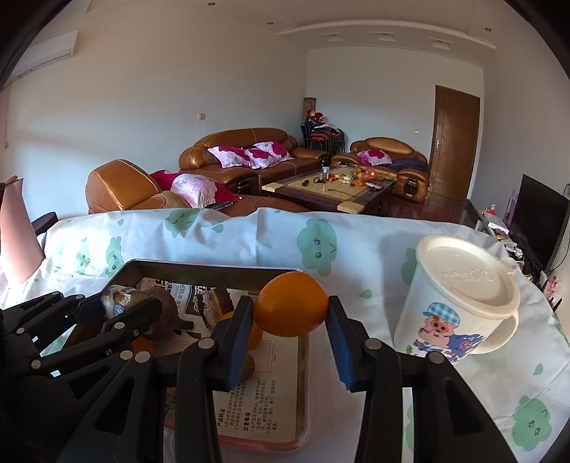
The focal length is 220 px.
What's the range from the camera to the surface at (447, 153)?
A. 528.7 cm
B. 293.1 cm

B

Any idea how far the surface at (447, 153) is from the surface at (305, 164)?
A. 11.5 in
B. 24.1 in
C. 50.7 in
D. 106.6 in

D

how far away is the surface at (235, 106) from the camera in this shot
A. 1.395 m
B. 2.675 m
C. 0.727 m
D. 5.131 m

B

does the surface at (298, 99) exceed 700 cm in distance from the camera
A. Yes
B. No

B

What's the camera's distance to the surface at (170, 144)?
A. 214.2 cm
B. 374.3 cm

A

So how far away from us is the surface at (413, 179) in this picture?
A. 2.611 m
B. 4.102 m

A

